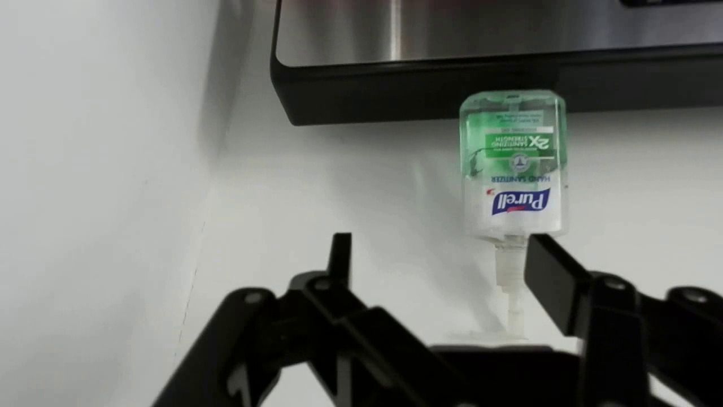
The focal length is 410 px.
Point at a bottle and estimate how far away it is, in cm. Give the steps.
Location: (513, 129)
Endpoints: (512, 91), (517, 336)
Span in pixels = √((517 − 512)² + (336 − 91)²) = 245 px
True span ≈ 17.7 cm
Depth = focal length × true span / span in pixels = 410 × 17.7 / 245 = 29.6 cm
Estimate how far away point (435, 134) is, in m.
0.398
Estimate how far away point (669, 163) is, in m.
0.361
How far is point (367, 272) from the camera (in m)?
0.337
